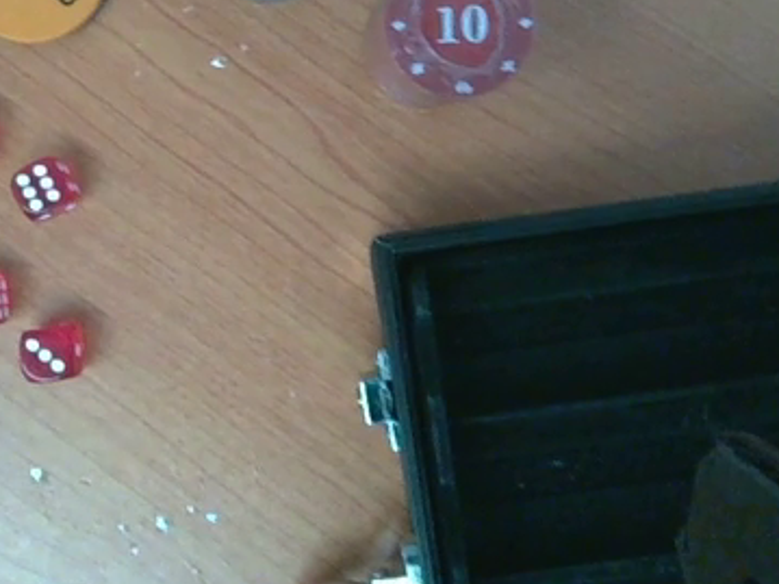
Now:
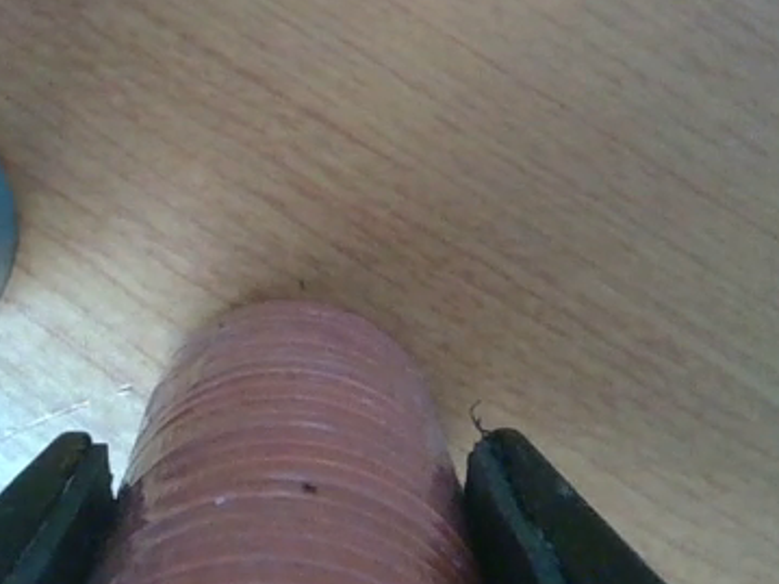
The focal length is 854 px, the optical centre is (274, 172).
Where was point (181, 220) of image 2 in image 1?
out of view
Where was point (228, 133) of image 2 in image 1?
out of view
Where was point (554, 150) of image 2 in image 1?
out of view
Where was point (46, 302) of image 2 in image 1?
out of view
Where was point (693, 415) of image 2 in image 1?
[618, 24]
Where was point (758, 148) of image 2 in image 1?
out of view
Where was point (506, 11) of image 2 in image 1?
out of view
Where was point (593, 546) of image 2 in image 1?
on the gripper
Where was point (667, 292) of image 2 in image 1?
out of view
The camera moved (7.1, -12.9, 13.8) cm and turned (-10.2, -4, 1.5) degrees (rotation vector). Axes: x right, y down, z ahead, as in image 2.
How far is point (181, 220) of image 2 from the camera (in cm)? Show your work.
In image 1: out of view, so can't triangulate
Depth by eye ~ 11.7 cm
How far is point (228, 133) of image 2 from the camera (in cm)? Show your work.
In image 1: out of view, so can't triangulate
Depth by eye ~ 11.5 cm
